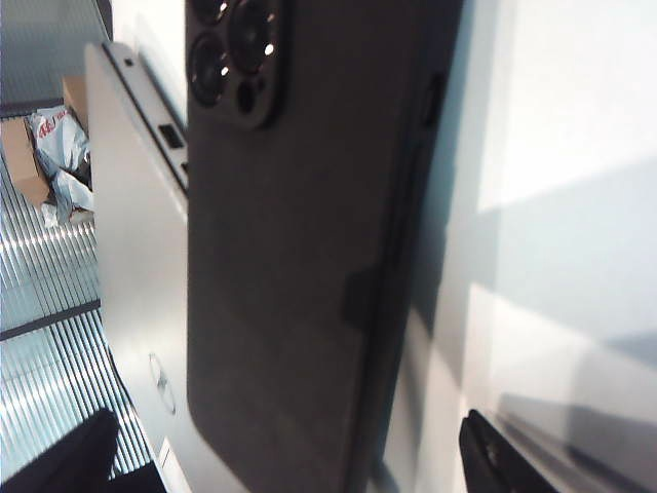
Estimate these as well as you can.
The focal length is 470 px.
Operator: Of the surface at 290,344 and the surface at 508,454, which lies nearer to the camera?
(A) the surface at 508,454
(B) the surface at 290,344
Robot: A
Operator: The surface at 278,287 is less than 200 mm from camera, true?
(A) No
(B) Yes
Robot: B
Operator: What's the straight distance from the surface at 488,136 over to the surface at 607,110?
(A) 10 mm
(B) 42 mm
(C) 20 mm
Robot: C
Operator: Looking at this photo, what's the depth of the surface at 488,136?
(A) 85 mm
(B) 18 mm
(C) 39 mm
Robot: A
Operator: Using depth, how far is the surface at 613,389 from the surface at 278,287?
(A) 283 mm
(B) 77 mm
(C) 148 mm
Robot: B
